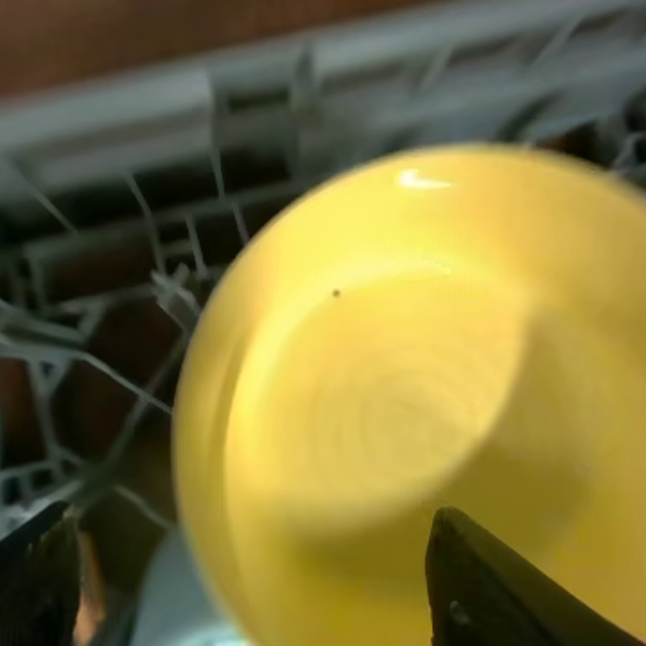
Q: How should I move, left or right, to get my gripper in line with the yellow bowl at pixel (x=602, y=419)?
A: right
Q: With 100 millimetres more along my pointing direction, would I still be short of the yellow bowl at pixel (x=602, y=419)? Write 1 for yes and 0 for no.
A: 0
